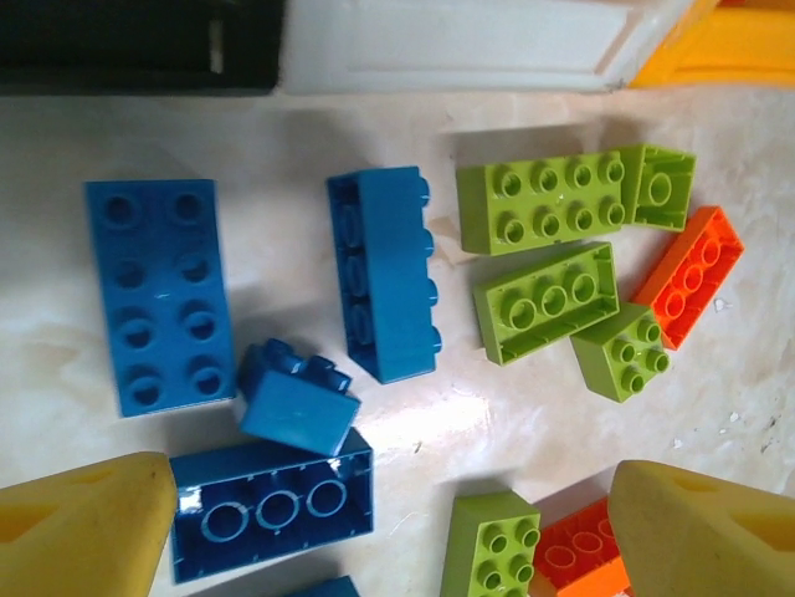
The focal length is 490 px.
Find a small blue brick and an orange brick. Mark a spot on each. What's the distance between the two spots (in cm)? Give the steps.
Small blue brick: pixel (296, 398), depth ≈ 13.9 cm
Orange brick: pixel (687, 274), depth ≈ 22.6 cm
Gap across the image ≈ 17.0 cm
Depth gap = 22.6 − 13.9 = 8.7 cm
Straight-line distance = √(gap across the image² + depth gap²) = √(17.0² + 8.7²) = 19.1 cm
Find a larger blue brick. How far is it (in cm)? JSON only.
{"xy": [271, 504], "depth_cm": 15.7}
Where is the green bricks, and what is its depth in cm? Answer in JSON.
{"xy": [539, 212], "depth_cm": 17.7}
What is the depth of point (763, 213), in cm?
26.1
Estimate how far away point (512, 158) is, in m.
0.19
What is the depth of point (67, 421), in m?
0.14
